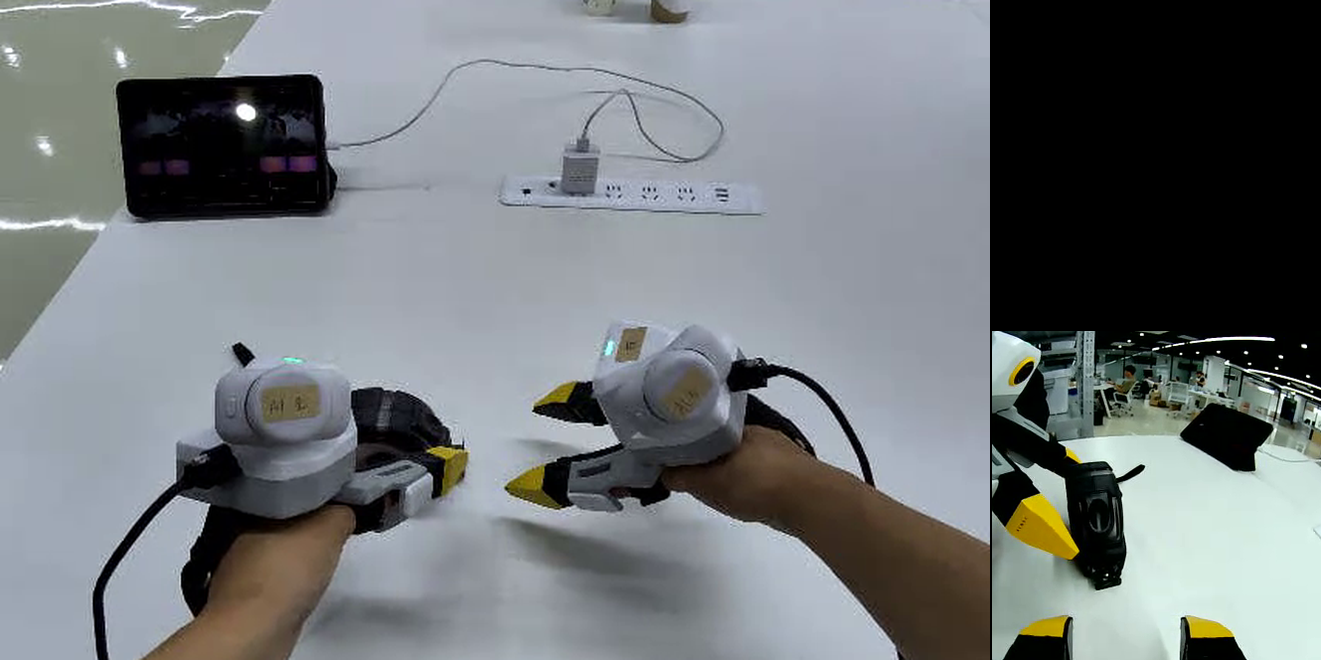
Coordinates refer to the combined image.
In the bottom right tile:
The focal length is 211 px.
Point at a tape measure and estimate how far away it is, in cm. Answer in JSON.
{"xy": [1100, 520], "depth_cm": 15.8}
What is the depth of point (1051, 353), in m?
1.55
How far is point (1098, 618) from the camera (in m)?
0.16
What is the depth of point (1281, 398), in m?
3.92
